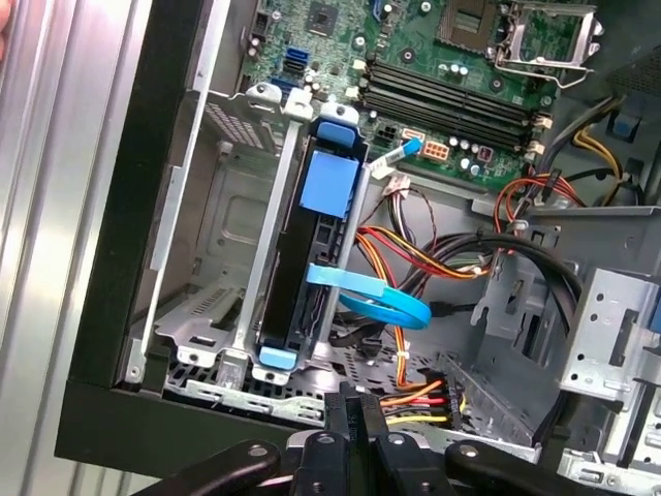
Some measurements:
<question>How far off is the spot at (565, 305) from the disk at (309, 257)? No need to be exact.</question>
<answer>16 cm</answer>
<question>How far off is the spot at (384, 144) from the spot at (3, 163)? No need to be exact.</question>
<answer>30 cm</answer>
<question>How far off is the spot at (296, 210) from the spot at (429, 47)? No need to be exact.</question>
<answer>21 cm</answer>
<question>How far off is the spot at (598, 296) from the spot at (388, 61)? No need to be exact.</question>
<answer>23 cm</answer>
